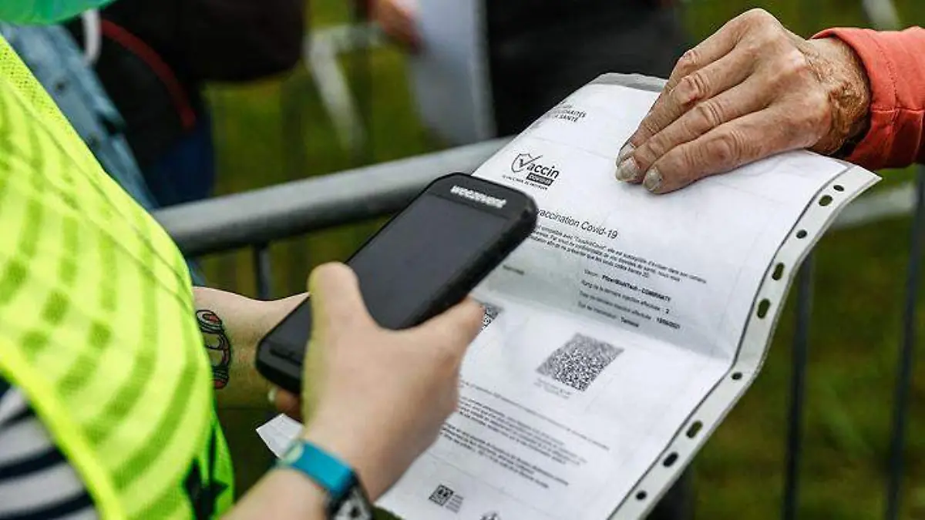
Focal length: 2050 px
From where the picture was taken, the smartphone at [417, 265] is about 93.4 cm away.
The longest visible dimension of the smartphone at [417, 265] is 14.5 cm.
